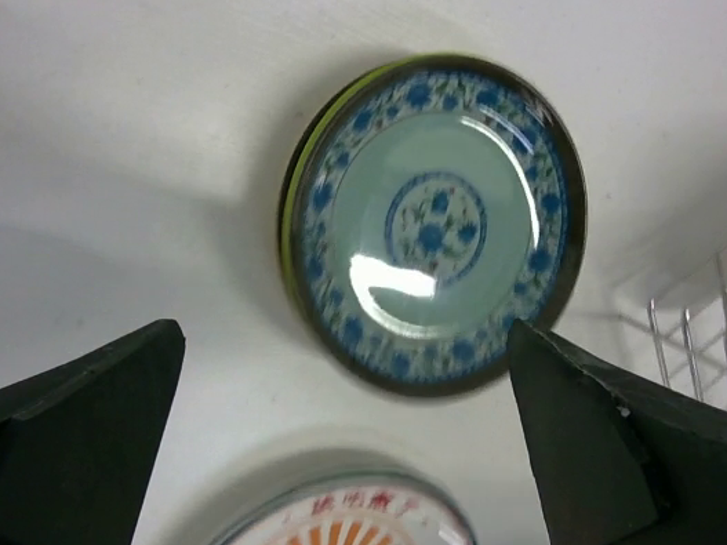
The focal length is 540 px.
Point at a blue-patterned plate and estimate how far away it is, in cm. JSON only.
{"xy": [433, 226], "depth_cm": 24.1}
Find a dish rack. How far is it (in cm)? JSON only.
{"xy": [691, 347], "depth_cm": 37.4}
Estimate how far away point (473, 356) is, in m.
0.256
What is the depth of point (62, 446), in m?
0.091
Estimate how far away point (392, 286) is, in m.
0.238
